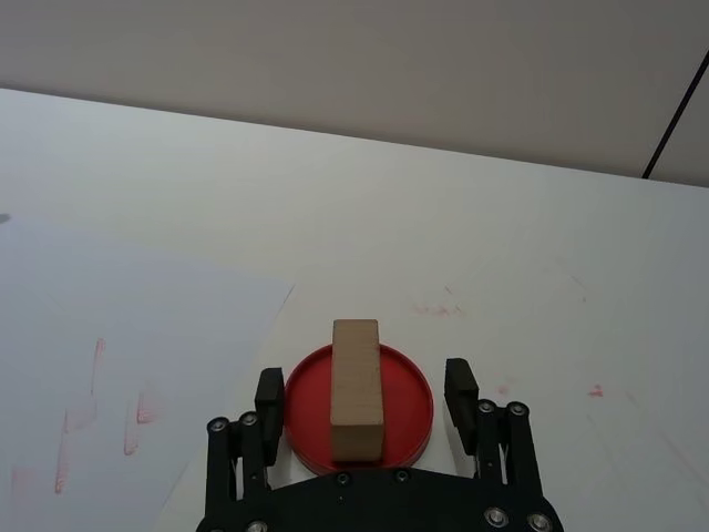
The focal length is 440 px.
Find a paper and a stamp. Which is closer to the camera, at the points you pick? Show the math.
Paper: pixel (112, 321), depth ≈ 22.3 cm
Stamp: pixel (355, 382), depth ≈ 16.3 cm
Comparison: 16.3 < 22.3
Closer to the camera: stamp
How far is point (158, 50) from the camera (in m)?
0.375
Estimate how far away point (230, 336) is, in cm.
21.9
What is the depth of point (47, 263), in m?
0.255
